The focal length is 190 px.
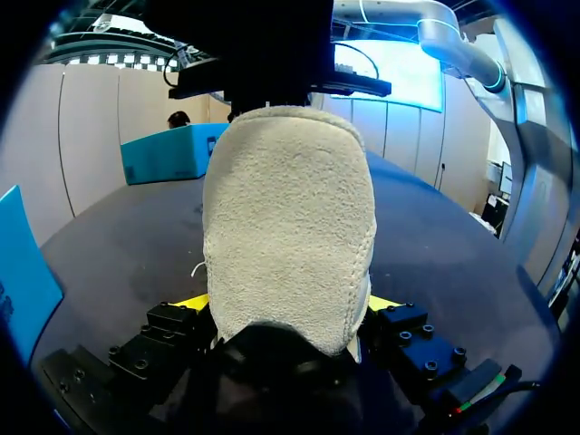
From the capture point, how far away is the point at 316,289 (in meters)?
0.07

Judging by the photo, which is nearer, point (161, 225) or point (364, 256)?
point (364, 256)

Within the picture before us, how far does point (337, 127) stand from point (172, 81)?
114.06 inches

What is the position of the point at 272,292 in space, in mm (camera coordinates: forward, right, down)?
(69, -6, 27)

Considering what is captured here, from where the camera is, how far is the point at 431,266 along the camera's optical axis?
159 millimetres

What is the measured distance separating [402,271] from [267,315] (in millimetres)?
150

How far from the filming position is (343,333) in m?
0.07

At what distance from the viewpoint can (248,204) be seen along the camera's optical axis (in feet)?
0.23

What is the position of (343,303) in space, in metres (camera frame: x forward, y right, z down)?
(0.068, 0.022, 0.032)

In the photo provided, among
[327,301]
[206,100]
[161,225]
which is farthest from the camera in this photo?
[206,100]

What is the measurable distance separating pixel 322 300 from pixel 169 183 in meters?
0.50

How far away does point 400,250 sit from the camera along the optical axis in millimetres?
188

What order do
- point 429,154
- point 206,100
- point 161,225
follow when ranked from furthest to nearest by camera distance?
point 206,100 → point 429,154 → point 161,225

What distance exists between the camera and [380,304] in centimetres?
8.9

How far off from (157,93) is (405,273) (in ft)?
9.14

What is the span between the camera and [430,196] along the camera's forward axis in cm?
35.4

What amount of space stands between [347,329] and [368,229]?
0.140 ft

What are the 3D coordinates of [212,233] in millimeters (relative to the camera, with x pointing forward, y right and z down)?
(74, -31, 5)

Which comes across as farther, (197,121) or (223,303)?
(197,121)

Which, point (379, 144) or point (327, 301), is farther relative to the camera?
point (379, 144)

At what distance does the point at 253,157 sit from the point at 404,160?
7.626ft

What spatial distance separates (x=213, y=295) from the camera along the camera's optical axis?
0.07 metres

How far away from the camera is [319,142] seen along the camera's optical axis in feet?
0.21
